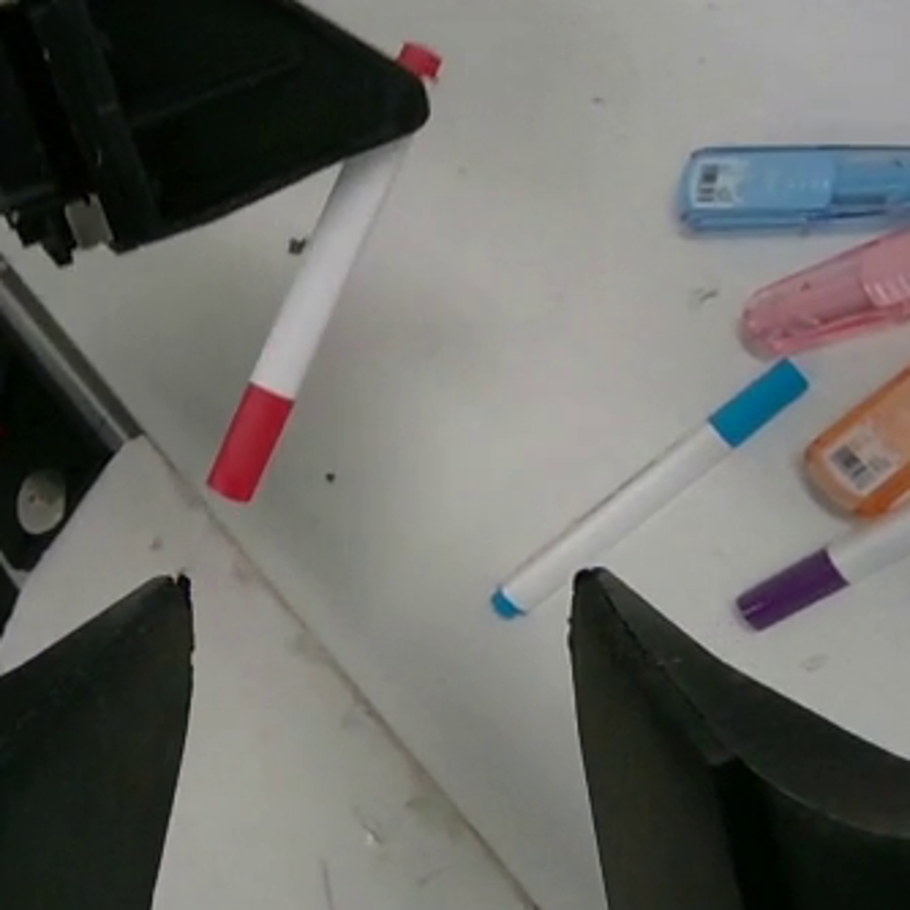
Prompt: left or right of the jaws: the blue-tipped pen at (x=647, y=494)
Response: Right

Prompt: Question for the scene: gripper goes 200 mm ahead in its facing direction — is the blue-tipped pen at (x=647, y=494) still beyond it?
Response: No

